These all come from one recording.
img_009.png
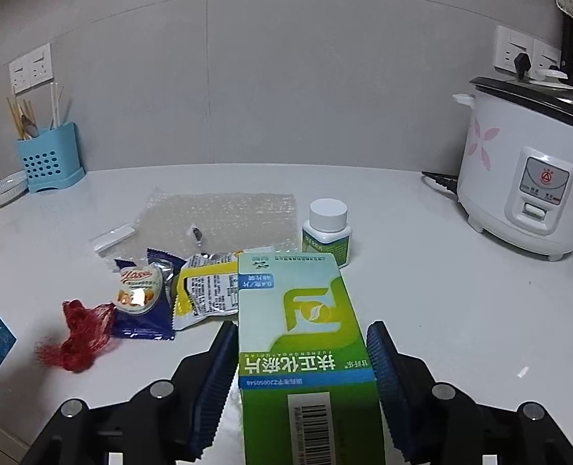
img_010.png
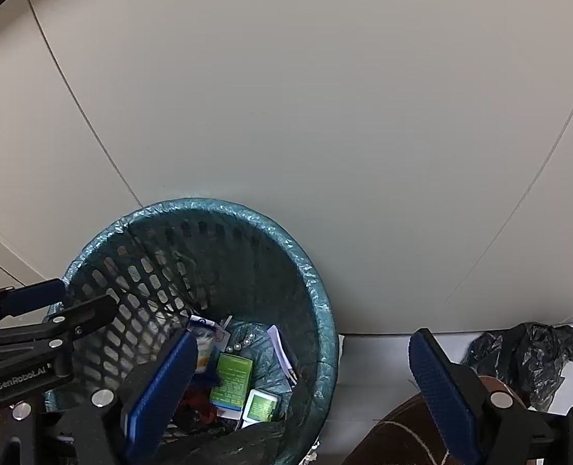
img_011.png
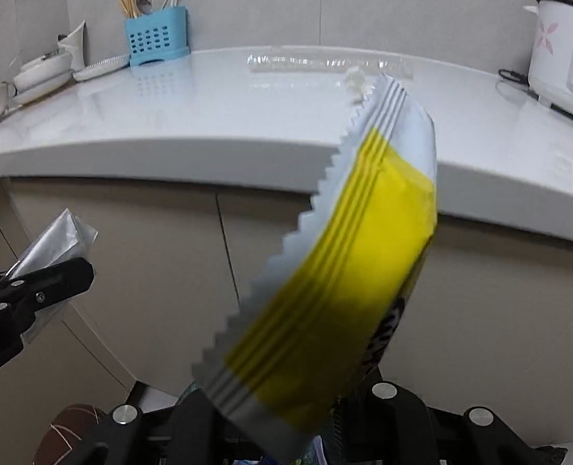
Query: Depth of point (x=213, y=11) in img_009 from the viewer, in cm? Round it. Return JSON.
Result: {"estimate_cm": 44}
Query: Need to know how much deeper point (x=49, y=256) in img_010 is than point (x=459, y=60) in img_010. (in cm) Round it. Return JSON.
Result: {"estimate_cm": 31}
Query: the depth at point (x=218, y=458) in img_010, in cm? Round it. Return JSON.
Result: {"estimate_cm": 22}
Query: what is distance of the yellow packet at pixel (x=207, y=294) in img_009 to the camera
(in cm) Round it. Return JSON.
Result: {"estimate_cm": 26}
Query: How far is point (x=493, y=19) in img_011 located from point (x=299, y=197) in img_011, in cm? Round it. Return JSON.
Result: {"estimate_cm": 63}
